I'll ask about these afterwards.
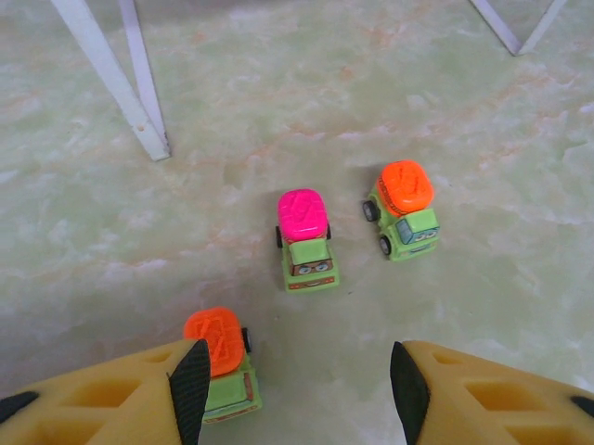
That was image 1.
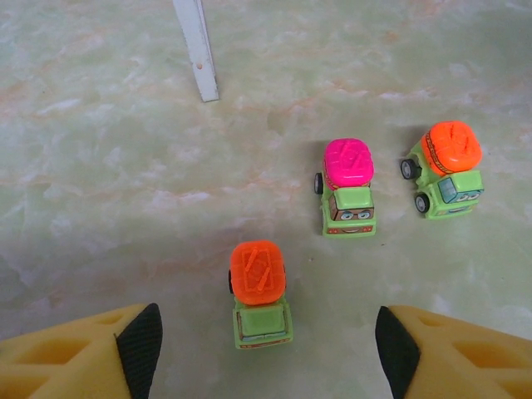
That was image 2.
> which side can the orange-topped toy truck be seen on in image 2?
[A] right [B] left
A
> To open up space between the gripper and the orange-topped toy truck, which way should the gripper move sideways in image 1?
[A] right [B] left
B
